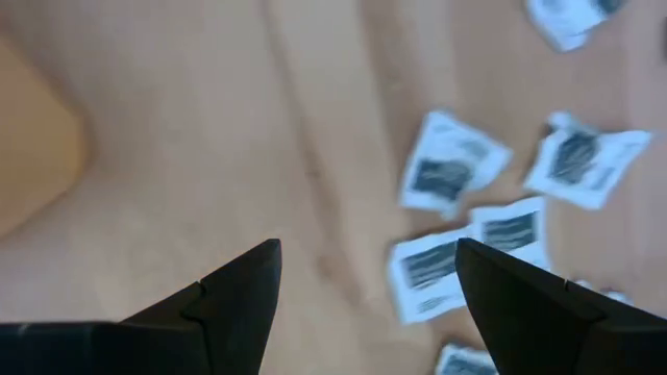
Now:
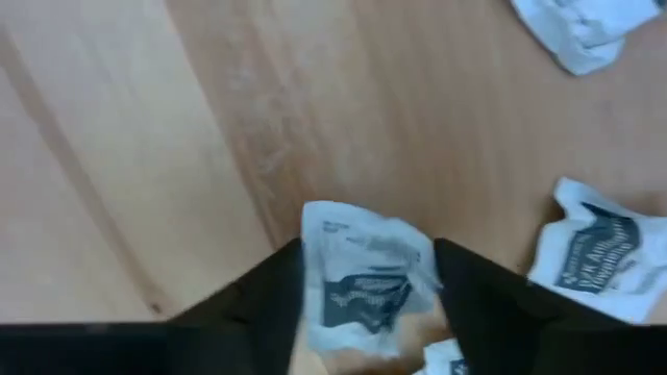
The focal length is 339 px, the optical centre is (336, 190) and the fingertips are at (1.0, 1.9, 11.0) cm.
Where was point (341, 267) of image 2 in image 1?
[436, 154]
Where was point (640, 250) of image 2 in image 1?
[599, 156]
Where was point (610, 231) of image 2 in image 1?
[582, 143]
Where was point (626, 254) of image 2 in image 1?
[591, 158]
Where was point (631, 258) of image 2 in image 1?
[593, 161]
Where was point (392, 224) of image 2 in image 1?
[477, 133]
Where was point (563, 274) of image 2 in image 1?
[552, 170]
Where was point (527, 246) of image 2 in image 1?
[532, 152]
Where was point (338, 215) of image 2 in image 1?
[446, 122]
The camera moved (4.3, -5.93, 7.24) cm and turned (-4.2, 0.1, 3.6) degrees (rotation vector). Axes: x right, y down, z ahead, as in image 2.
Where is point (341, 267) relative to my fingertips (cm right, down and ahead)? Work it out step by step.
Match in image 1: (436, 154)
Lens distortion: small
Corrected for the turn = (436, 154) rotated by (4.2, -0.1, -3.6) degrees = (433, 122)
Parallax in y = 122 - 267 = -145 px
Pixels from centre = 122 - 190 = -68 px
Depth = (focal length * move down - pixels from centre * move ahead) / parallax = (339 * (-5.93) - (-68) * 7.24) / (-145) = (-2010.27 - (-492.32)) / (-145) = -1517.95 / (-145) = 10.5 cm
Right of the camera = (x - centre x) * depth / focal length = (341 - 336) * 10.5 / 339 = 0.2 cm
Down from the camera = (y - centre y) * depth / focal length = (267 - 190) * 10.5 / 339 = 2.4 cm
Offset = (right, down, depth) - fingertips = (0.2, 2.4, 10.5) - (1.0, 1.9, 11.0) = (-0.8, 0.5, -0.5) cm
Between the fingers? yes
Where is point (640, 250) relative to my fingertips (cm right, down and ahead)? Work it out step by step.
Match in image 1: (599, 156)
Lens distortion: small
Corrected for the turn = (599, 156) rotated by (4.2, -0.1, -3.6) degrees = (598, 114)
Parallax in y = 114 - 250 = -136 px
Pixels from centre = 114 - 190 = -76 px
Depth = (focal length * move down - pixels from centre * move ahead) / parallax = (339 * (-5.93) - (-76) * 7.24) / (-136) = (-2010.27 - (-550.24)) / (-136) = -1460.03 / (-136) = 10.7 cm
Right of the camera = (x - centre x) * depth / focal length = (640 - 336) * 10.7 / 339 = 9.6 cm
Down from the camera = (y - centre y) * depth / focal length = (250 - 190) * 10.7 / 339 = 1.9 cm
Offset = (right, down, depth) - fingertips = (9.6, 1.9, 10.7) - (1.0, 1.9, 11.0) = (8.6, 0.0, -0.3) cm
Between the fingers? no
